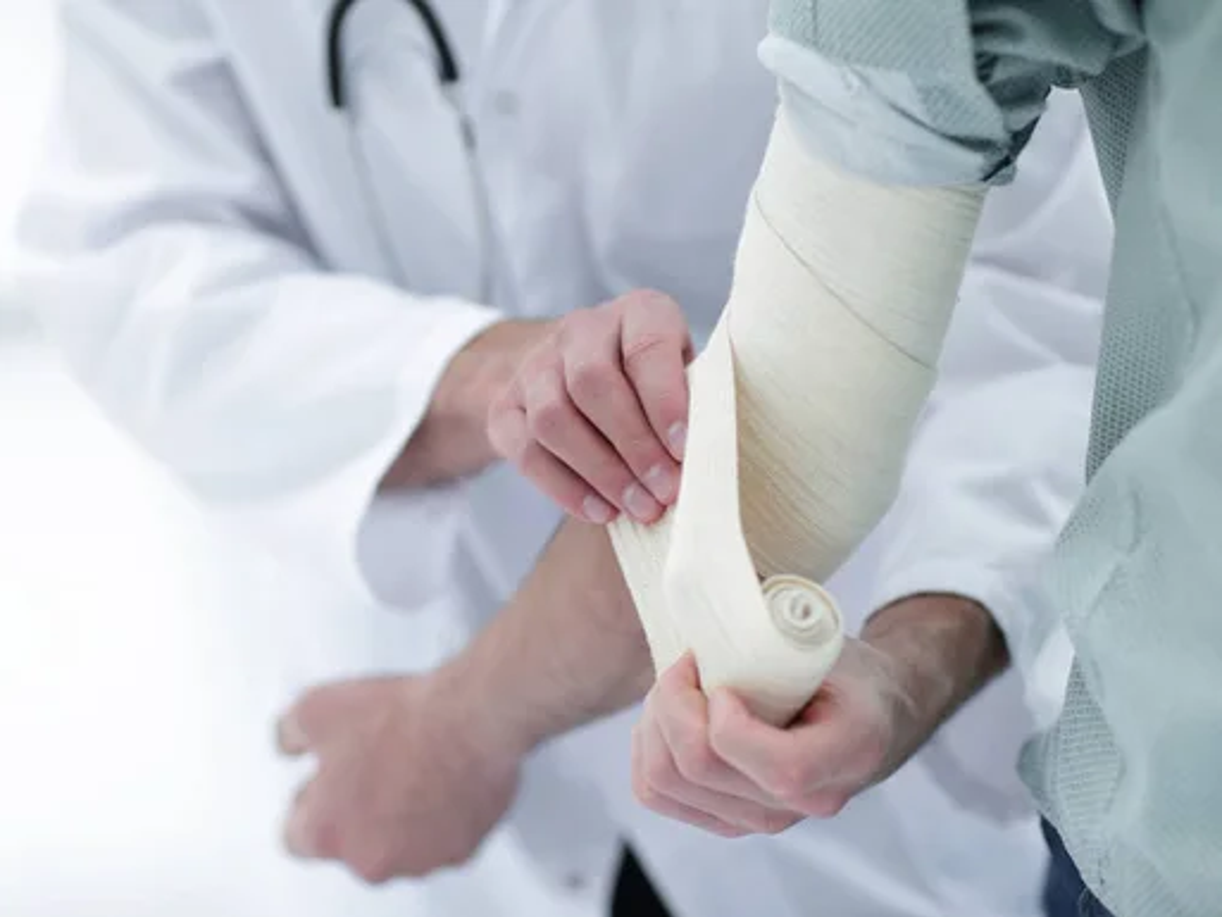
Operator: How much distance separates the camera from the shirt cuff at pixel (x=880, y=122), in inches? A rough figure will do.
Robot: 41 inches.
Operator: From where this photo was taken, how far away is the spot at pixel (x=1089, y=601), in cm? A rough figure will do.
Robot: 109 centimetres.
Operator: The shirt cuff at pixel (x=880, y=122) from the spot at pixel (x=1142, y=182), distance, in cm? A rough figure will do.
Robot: 11 centimetres.
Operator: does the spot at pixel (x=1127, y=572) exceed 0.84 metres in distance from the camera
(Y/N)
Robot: Y.
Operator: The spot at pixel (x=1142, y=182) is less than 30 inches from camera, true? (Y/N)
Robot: N.
